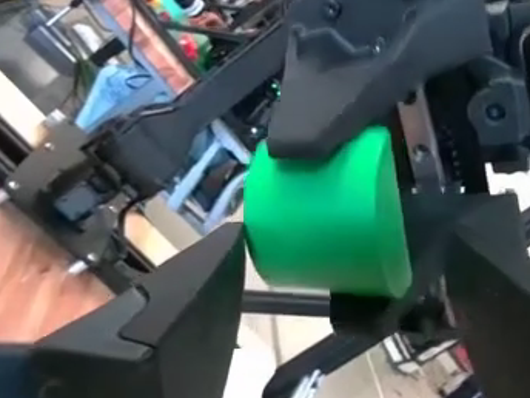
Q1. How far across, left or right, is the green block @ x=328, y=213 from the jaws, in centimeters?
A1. 0.6 cm to the left

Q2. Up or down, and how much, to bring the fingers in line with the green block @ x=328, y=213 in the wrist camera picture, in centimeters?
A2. 0.9 cm up

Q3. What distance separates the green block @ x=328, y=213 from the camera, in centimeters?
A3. 10.5 cm

